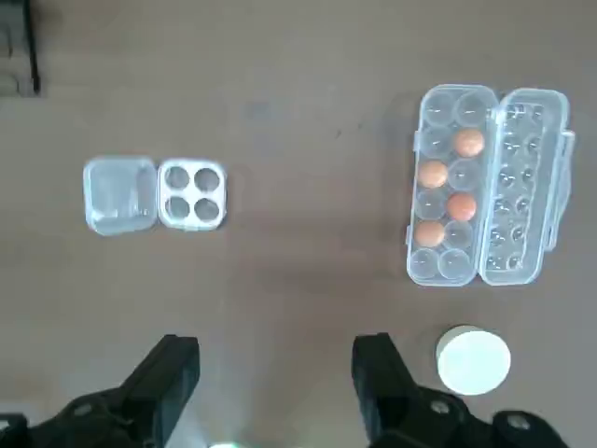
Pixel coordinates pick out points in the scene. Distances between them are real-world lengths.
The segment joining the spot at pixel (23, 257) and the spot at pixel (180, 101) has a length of 385 millimeters.
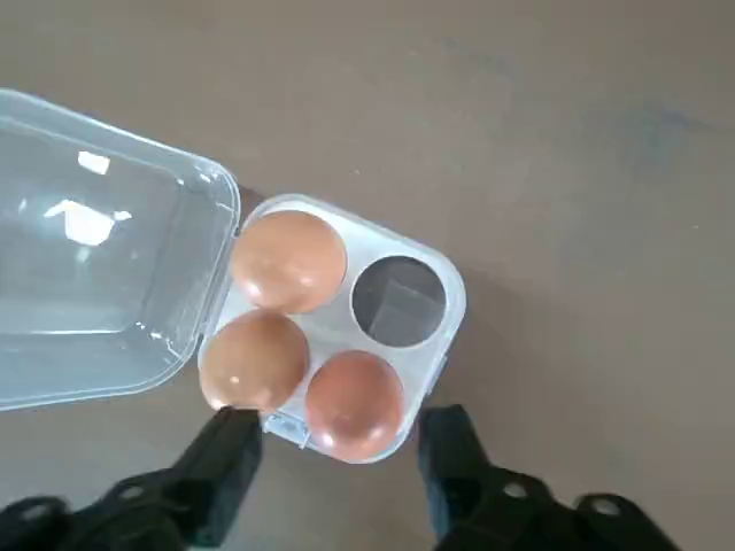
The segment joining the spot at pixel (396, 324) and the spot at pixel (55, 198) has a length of 150 millimeters.
